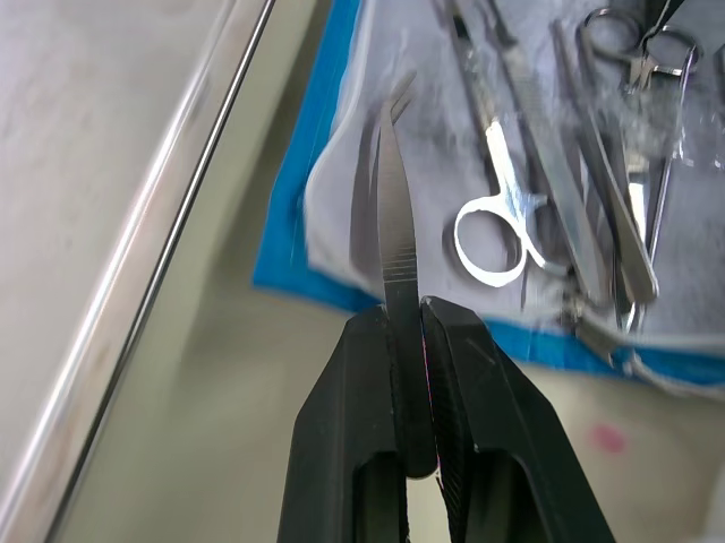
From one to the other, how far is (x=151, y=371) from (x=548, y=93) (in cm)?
16.9

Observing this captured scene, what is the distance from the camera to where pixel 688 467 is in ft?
0.421

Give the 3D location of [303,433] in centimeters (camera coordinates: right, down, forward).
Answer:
(-0.9, 2.3, 6.4)

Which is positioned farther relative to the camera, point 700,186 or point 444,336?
point 700,186

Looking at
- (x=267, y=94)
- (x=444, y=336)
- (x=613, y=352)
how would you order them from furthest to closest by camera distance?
(x=267, y=94) > (x=613, y=352) > (x=444, y=336)

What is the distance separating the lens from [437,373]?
0.076 m

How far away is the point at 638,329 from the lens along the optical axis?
0.134 m

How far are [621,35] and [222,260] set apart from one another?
175mm

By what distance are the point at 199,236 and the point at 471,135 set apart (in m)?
0.100

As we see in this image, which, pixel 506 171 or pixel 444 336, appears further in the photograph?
pixel 506 171

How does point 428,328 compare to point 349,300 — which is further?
point 349,300

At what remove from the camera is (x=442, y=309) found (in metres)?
0.087

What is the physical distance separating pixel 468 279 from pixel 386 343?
69mm

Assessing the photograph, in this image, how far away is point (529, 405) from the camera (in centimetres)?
6.5

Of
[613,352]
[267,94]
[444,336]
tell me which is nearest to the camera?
[444,336]

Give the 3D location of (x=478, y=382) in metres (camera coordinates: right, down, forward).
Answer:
(0.017, 0.017, 0.067)

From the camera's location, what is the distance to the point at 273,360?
138 millimetres

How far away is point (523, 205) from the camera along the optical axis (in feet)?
0.478

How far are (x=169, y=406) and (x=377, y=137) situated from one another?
10.9 centimetres

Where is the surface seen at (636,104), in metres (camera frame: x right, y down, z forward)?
(0.100, -0.062, 0.162)

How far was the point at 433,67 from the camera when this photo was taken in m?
0.166

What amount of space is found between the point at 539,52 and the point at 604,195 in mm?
65

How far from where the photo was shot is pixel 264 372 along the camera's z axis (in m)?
0.137
